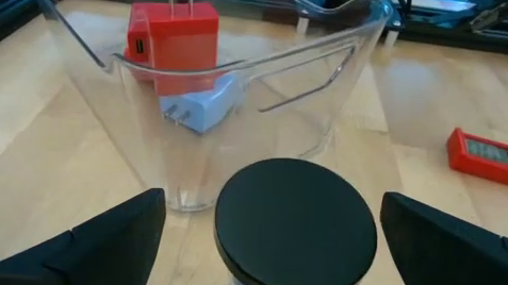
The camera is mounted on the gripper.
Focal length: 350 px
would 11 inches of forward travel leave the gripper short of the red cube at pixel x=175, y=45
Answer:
no
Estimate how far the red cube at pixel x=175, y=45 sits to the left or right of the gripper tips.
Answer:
left: 5.3 centimetres
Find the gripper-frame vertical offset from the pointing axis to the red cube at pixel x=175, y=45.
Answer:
up: 4.0 centimetres
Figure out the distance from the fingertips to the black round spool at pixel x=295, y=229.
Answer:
1.8 centimetres
